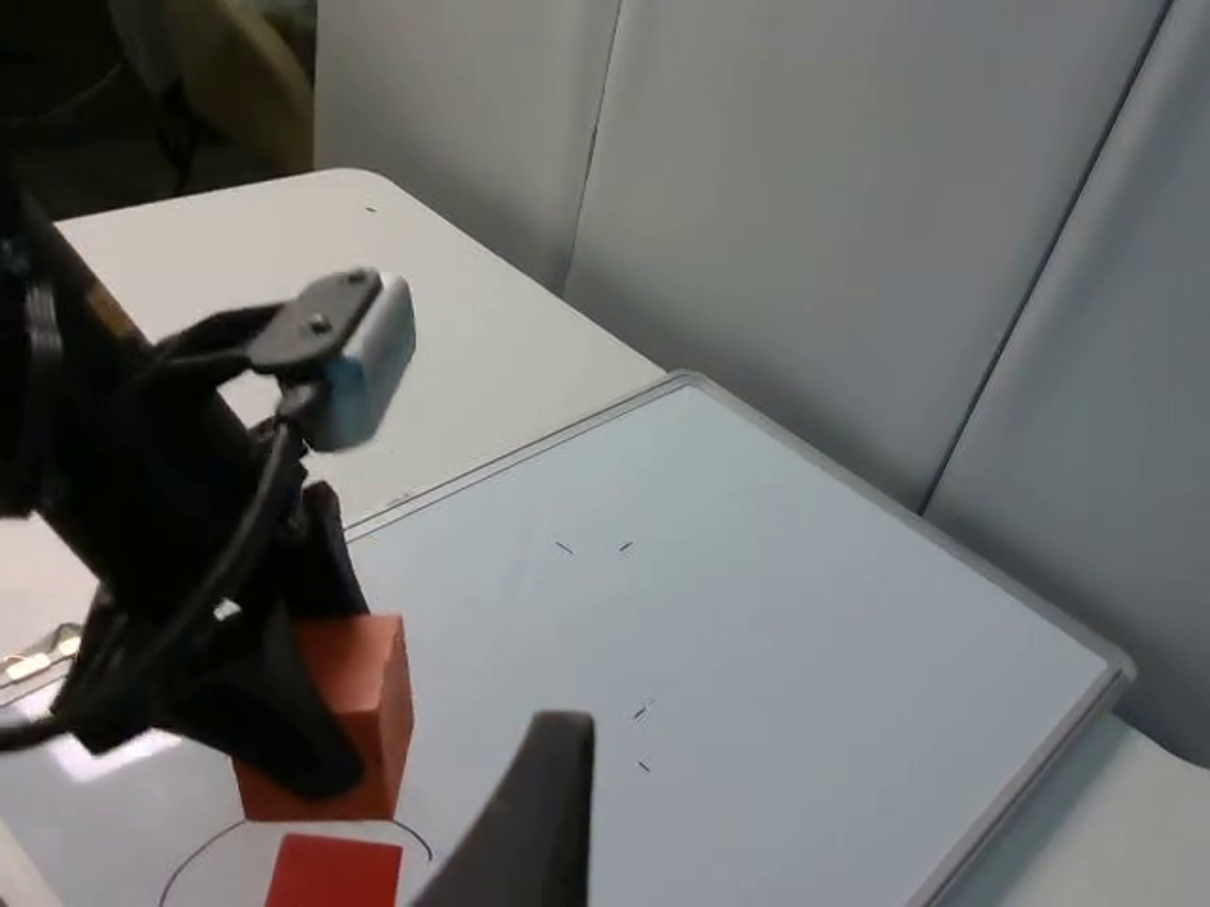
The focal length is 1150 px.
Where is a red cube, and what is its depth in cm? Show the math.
Pixel: (331, 875)
Edge pixels: (275, 870), (399, 870)
Size in pixels = 399 - 275 = 124 px
Real size: about 4.8 cm
Distance from the camera = focal length * real size / size in pixels = 1150 * 4.8 / 124 = 44.5 cm
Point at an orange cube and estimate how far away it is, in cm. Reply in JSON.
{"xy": [362, 726], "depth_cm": 37.3}
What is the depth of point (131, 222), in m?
0.95
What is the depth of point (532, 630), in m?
0.68
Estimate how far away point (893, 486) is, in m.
0.88
